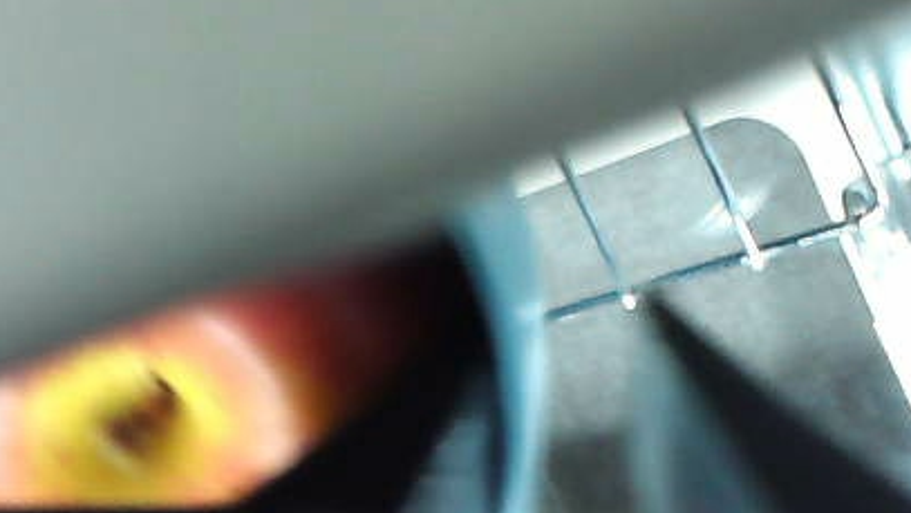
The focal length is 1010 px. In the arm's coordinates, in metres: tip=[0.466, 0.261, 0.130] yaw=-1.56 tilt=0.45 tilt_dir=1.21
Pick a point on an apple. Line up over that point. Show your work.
Apple: at (113, 411)
Going straight down, the gripper lands at: (768, 145)
Error right in the picture ≈ -0.025 m
Error up in the picture ≈ 0.006 m, after correcting for the viewing angle (in raw pixels, the point is below the landing spot)
Picture right, in the arm's axes = (cos(yaw), sin(yaw)) = (cos(-1.56), sin(-1.56)) = (0.011, -1.000)
Picture up, in the arm's axes = (-sin(yaw), cos(yaw)) = (1.000, 0.011)
Move = error right × picture right + error up × picture up = -0.025 × (0.011, -1.000) + 0.006 × (1.000, 0.011) = (0.006, 0.025) m
Goal = tip + move = (0.466, 0.261) + (0.006, 0.025) = (0.472, 0.286) m
Distance to move = √(0.006² + 0.025²) = 0.026 m
Lined up before moving (within 0.02 m)? 0.026 ≥ 0.02, so no
